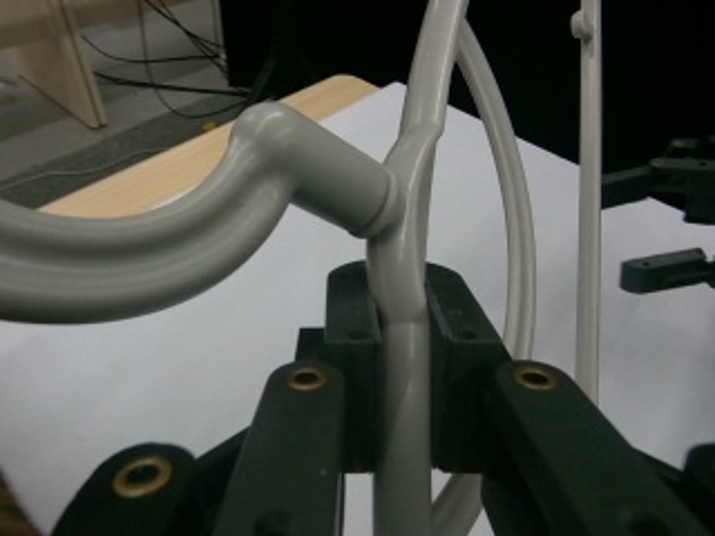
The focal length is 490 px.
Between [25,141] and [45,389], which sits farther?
[25,141]

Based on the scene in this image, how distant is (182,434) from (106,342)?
9.7 cm

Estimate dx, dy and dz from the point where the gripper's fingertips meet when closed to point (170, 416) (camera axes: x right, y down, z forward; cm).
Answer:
(-13.3, 9.2, 20.9)

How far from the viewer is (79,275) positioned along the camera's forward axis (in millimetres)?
57

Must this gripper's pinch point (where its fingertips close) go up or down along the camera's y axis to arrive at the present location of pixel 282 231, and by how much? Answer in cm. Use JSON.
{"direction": "up", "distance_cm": 4.2}

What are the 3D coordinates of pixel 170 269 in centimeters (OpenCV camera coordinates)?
(-2.4, 0.0, 6.2)

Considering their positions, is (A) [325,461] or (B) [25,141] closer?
(A) [325,461]

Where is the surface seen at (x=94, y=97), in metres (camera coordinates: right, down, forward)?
(-0.850, -0.553, 1.548)

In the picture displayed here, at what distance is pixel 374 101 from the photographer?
633 mm

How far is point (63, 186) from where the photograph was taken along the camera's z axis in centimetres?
141.0

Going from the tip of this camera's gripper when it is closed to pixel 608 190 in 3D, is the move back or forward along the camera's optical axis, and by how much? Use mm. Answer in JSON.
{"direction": "forward", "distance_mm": 208}

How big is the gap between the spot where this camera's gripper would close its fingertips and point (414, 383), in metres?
0.033

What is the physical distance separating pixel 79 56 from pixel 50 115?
1.014 ft

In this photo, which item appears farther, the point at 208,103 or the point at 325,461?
the point at 208,103

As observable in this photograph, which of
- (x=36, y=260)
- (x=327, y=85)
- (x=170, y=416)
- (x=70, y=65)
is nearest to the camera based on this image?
(x=36, y=260)

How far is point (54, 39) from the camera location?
1.407 metres

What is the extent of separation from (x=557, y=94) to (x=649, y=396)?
812mm

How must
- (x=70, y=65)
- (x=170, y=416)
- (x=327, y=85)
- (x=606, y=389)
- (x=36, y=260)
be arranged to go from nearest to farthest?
(x=36, y=260), (x=170, y=416), (x=606, y=389), (x=327, y=85), (x=70, y=65)

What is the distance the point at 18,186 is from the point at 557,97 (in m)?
1.458

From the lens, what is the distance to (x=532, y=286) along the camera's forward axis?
0.197m

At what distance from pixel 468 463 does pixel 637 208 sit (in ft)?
1.791

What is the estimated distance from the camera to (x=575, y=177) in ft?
1.851

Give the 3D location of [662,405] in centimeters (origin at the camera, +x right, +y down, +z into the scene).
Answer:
(23.2, 10.5, 36.9)

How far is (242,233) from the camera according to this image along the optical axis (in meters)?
0.068

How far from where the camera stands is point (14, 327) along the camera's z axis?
0.354 m

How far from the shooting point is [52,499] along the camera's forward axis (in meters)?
0.281

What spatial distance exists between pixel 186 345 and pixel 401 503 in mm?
312
